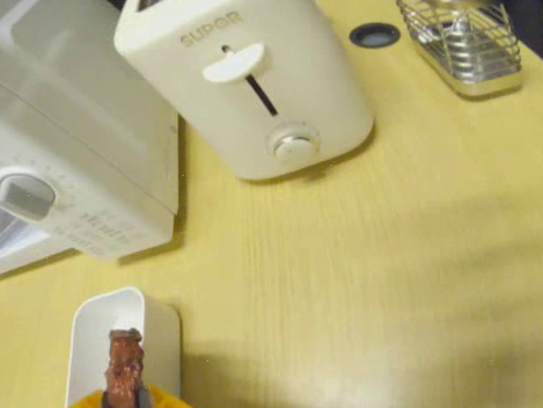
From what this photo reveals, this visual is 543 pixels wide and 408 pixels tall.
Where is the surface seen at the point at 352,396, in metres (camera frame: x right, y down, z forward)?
(0.057, 0.115, 0.183)

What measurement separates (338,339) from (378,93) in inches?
8.95

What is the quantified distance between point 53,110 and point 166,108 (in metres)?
0.16

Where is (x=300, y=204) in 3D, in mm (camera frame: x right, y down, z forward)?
(22, 0, 276)

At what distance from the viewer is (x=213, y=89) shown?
212 millimetres

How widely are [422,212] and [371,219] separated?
37 mm

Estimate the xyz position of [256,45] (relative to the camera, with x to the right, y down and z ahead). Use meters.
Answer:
(0.000, -0.097, 0.189)

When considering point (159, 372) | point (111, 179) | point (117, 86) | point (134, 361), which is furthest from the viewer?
point (117, 86)

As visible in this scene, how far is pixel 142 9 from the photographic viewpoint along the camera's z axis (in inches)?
8.24

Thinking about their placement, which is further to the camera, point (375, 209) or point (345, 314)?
point (375, 209)

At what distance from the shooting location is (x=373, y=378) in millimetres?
186

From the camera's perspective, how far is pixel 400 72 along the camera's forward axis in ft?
1.03

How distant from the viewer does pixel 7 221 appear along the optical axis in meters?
0.38

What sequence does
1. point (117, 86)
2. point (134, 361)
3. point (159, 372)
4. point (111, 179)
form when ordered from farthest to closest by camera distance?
point (117, 86)
point (111, 179)
point (159, 372)
point (134, 361)

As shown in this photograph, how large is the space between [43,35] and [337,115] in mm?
222

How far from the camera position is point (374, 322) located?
206mm

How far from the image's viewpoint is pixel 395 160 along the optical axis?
10.49 inches

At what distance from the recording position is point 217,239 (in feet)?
0.94

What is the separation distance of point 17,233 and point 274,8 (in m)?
0.38

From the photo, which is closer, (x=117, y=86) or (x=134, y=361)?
(x=134, y=361)

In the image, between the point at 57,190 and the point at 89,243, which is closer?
the point at 57,190

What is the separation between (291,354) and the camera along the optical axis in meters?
0.21

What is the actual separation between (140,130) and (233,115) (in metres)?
0.10
